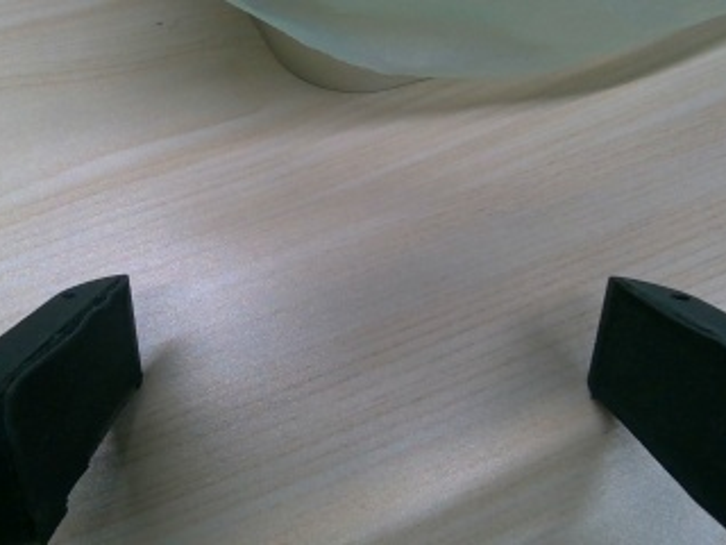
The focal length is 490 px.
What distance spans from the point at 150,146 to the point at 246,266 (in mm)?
44

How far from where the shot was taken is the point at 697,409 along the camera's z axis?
0.074 meters

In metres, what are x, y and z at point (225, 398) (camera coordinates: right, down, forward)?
(-0.028, 0.025, 0.097)

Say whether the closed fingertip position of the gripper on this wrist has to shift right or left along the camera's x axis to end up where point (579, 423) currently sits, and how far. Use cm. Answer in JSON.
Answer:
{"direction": "right", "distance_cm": 4.3}

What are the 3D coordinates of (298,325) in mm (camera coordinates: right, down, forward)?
(-14, 11, 105)

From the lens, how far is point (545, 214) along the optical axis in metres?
0.122

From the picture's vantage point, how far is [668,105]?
0.140 metres

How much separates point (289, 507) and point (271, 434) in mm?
14

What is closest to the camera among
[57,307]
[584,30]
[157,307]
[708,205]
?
[57,307]

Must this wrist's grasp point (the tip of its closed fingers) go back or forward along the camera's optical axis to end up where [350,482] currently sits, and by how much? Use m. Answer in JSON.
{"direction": "back", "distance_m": 0.021}

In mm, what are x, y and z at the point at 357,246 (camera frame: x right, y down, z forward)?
(-2, -6, 114)

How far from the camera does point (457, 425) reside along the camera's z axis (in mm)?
99

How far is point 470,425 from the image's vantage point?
0.099 m

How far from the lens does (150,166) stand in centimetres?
12.0

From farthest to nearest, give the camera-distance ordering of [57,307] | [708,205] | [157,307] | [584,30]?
[584,30]
[708,205]
[157,307]
[57,307]

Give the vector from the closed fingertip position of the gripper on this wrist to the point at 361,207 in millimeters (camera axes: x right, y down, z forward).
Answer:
(0, -23, 5)

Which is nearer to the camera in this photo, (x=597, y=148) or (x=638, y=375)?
(x=638, y=375)

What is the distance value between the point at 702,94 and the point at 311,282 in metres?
0.120

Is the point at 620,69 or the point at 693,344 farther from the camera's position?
the point at 620,69

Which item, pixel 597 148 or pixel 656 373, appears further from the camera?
pixel 597 148

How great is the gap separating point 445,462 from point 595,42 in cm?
12.7

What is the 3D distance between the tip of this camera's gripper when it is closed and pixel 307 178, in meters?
0.035

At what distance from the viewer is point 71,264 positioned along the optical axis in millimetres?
107

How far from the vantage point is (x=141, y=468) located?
90 mm

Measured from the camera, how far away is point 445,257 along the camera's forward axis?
0.115 m

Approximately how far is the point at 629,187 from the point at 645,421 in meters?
0.066

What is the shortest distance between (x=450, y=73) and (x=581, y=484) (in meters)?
0.106
